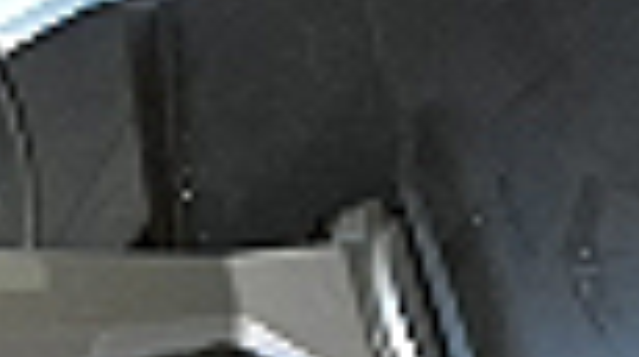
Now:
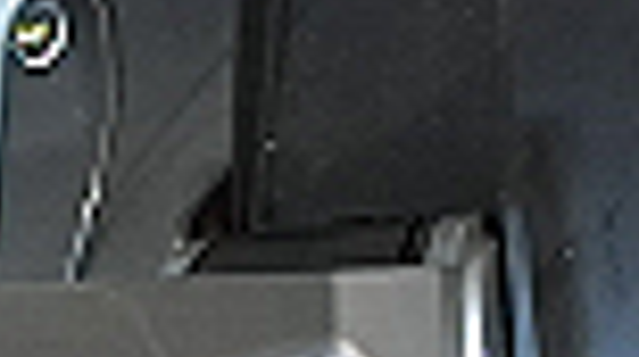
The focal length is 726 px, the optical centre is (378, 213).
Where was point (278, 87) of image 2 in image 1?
[182, 138]
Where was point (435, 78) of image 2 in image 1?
[326, 96]
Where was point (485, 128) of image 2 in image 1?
[379, 130]
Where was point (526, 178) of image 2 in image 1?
[422, 163]
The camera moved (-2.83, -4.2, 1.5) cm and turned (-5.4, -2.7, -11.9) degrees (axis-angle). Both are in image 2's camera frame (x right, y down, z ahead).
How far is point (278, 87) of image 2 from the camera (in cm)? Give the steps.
In image 1: (182, 138)
Lens distortion: small
With the camera's turn undone = (182, 138) rotated by (5.4, 2.7, 11.9) degrees = (242, 34)
Disparity in y = 34 - 87 = -53 px
Pixels from centre = 34 - 213 = -179 px
Depth = (focal length * move down - pixels from centre * move ahead) / disparity = (726 * (-4.2) - (-179) * 1.5) / (-53) = (-3049.2 - (-268.5)) / (-53) = -2780.7 / (-53) = 52.5 cm
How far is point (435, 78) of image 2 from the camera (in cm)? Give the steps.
In image 1: (326, 96)
Lens distortion: small
With the camera's turn undone = (326, 96) rotated by (5.4, 2.7, 11.9) degrees = (392, 20)
Disparity in y = 20 - 78 = -58 px
Pixels from centre = 20 - 213 = -193 px
Depth = (focal length * move down - pixels from centre * move ahead) / disparity = (726 * (-4.2) - (-193) * 1.5) / (-58) = (-3049.2 - (-289.5)) / (-58) = -2759.7 / (-58) = 47.6 cm
